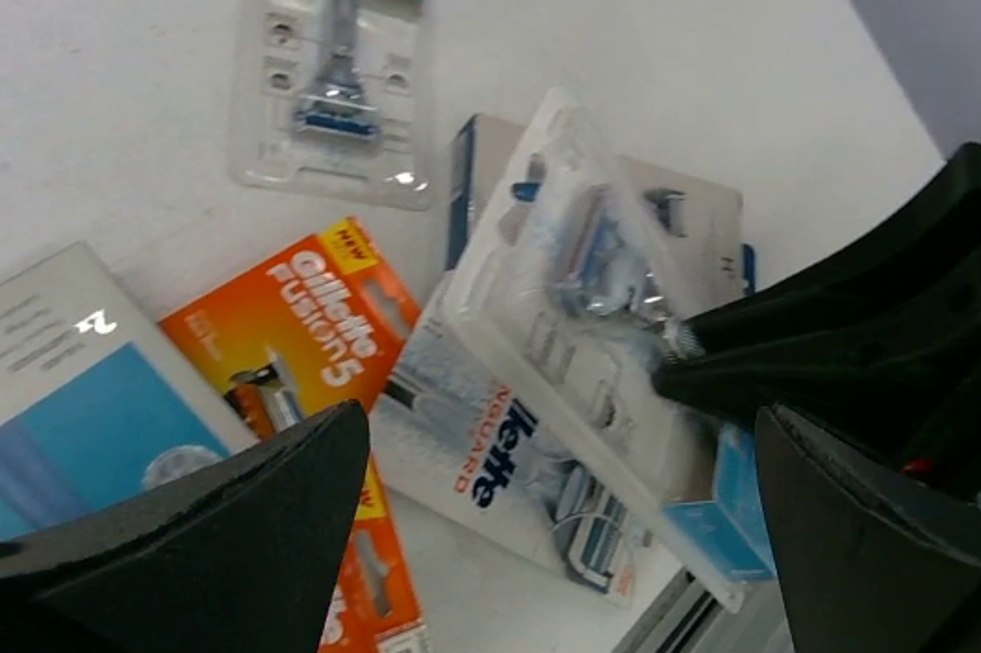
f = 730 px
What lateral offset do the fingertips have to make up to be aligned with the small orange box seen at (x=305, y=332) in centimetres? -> 12.9 centimetres left
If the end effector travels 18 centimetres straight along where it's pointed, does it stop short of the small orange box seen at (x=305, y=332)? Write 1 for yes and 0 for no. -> 0
